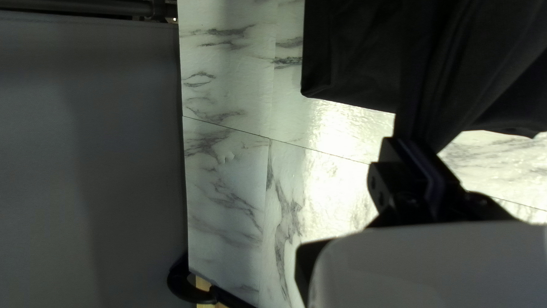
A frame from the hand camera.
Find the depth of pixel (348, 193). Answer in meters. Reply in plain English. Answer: Looking through the camera, pixel (348, 193) is about 0.377 m away.
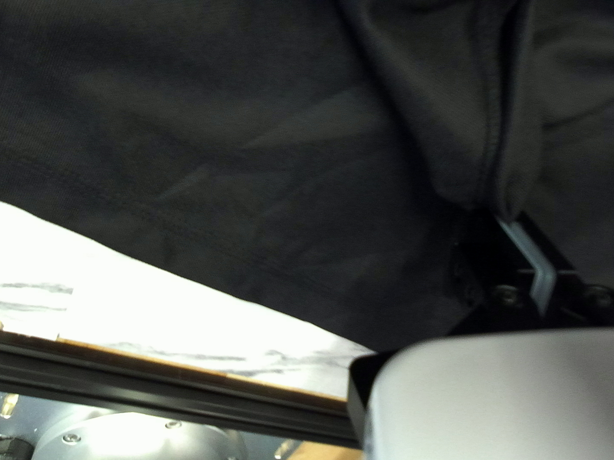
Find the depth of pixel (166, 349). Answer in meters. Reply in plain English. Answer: Looking through the camera, pixel (166, 349) is about 0.234 m away.
